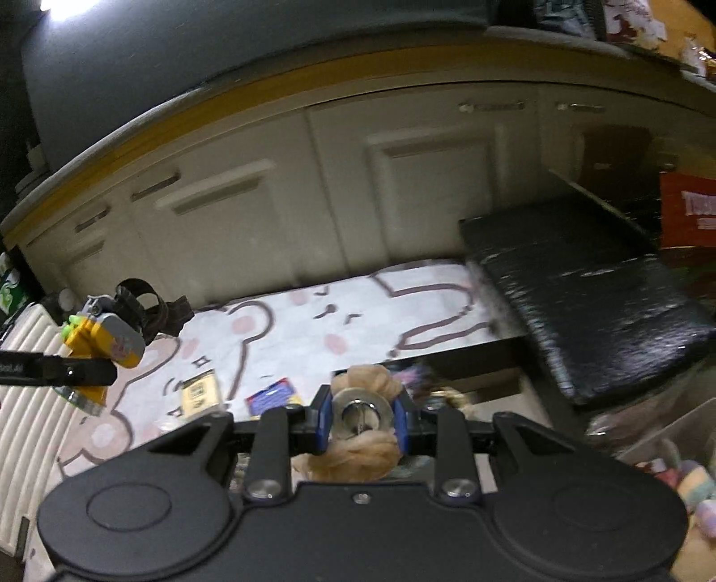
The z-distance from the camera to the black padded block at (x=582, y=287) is 319 millimetres.
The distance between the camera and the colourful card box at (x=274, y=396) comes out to 368 millimetres.
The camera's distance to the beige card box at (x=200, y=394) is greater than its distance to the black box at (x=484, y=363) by 56 millimetres.
